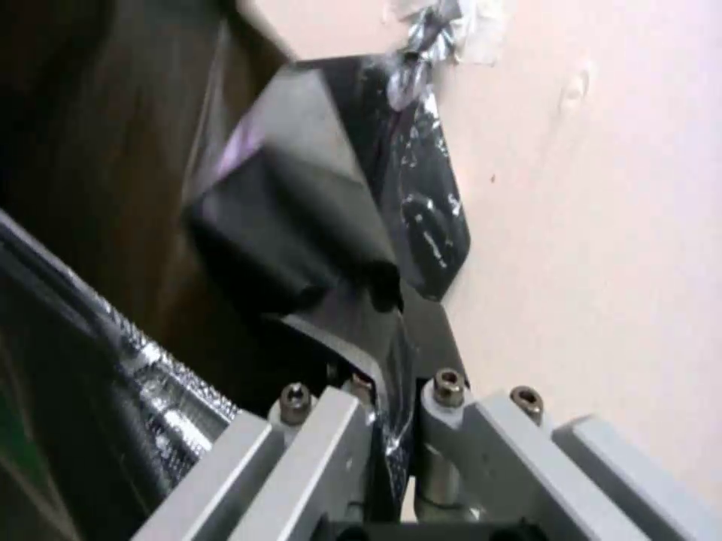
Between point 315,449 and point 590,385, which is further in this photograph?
point 590,385

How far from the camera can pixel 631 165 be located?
0.385 metres

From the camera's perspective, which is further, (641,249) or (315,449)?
(641,249)

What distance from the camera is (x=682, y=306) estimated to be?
0.396 metres

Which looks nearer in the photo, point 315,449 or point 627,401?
point 315,449

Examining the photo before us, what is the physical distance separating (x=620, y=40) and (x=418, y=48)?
204mm

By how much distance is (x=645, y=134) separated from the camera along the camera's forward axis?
0.375 meters

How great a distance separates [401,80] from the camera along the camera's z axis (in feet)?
1.328

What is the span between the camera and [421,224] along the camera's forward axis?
0.446m

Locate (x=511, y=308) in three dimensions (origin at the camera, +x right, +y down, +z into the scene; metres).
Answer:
(0.187, 0.035, 0.455)

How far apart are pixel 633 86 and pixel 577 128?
56mm

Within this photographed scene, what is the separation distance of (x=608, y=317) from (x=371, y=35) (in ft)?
1.242

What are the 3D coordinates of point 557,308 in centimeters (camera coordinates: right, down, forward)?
(23.6, 3.4, 43.7)

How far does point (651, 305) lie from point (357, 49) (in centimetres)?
41.0

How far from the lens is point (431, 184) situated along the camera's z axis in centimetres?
43.9

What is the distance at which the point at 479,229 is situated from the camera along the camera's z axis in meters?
0.449

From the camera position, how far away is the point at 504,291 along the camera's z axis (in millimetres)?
454

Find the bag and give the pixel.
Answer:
(301, 217)
